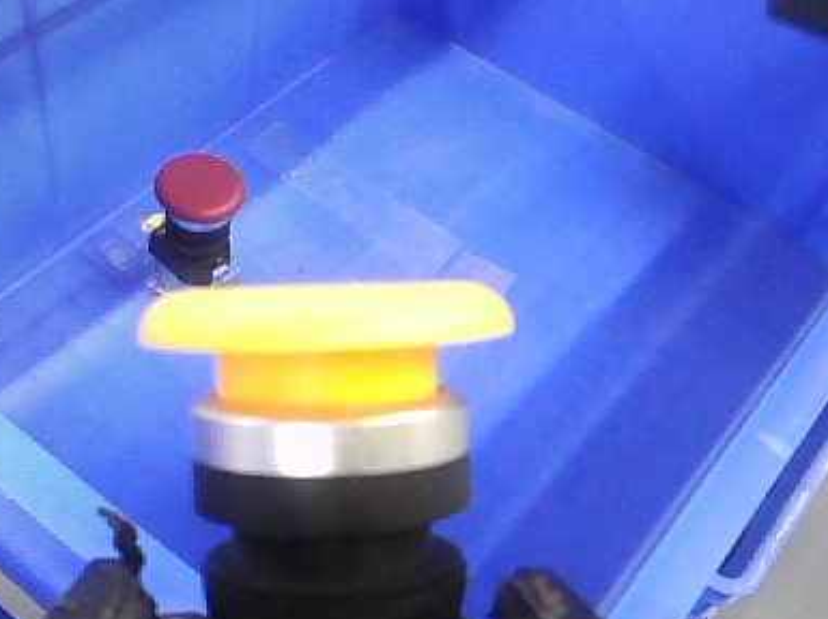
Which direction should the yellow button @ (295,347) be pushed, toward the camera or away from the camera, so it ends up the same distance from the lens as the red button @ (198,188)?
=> away from the camera
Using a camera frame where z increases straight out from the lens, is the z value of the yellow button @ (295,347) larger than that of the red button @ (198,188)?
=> no
